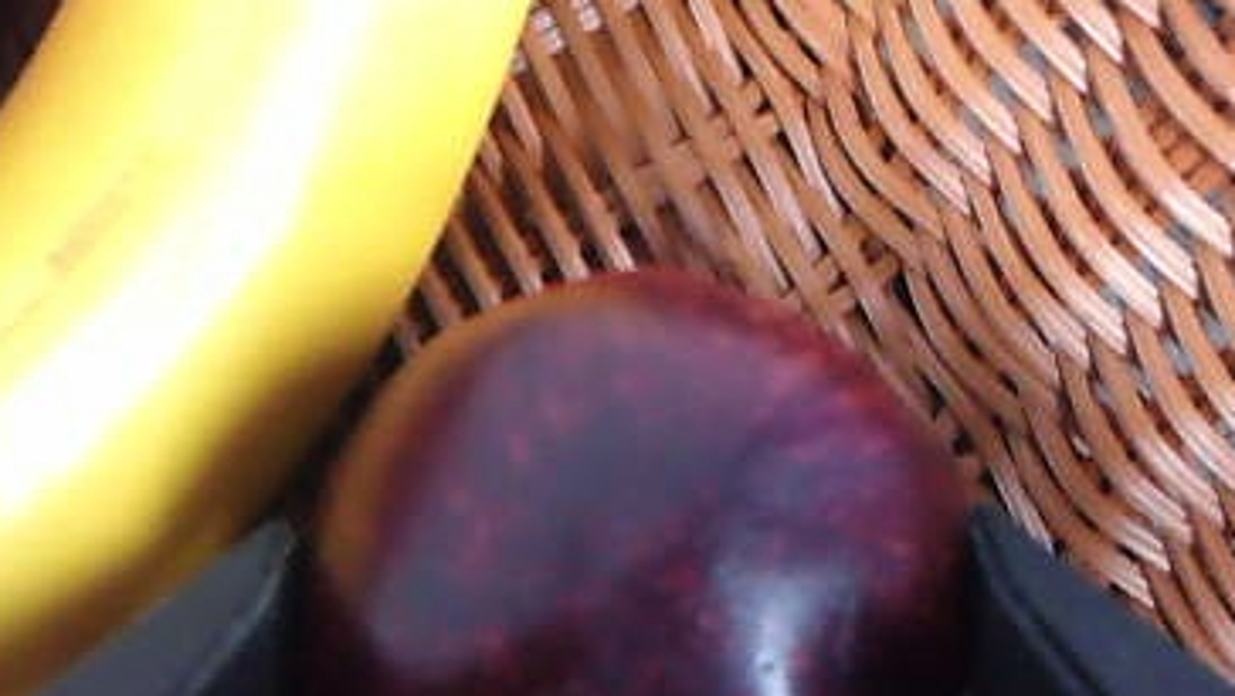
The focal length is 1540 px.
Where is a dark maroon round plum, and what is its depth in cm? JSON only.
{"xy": [629, 650], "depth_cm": 9.8}
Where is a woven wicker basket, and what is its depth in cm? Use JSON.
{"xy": [1155, 157], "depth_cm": 14.3}
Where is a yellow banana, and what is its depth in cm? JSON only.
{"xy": [208, 127], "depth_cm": 12.9}
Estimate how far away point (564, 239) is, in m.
0.180
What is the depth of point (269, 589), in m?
0.109
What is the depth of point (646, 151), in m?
0.183
